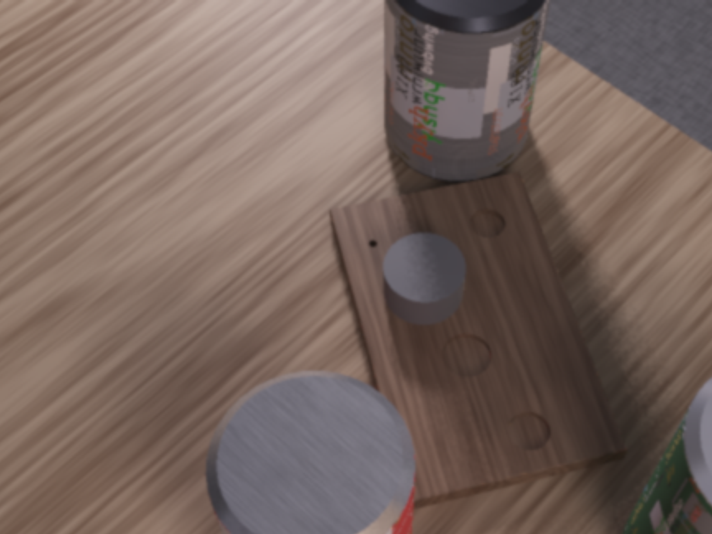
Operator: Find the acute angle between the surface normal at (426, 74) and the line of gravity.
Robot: about 90°
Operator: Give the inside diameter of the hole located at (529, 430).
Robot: about 0.7 inches
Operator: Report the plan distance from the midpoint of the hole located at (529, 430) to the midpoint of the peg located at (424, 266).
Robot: about 3.3 inches
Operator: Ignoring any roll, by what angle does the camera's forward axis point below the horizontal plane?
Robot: about 57°
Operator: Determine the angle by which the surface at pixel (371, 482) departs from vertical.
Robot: about 90°
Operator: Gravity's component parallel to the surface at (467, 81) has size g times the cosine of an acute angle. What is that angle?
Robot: about 0°
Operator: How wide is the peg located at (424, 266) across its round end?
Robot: about 1.5 inches
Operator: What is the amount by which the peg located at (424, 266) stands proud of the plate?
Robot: about 0.8 inches
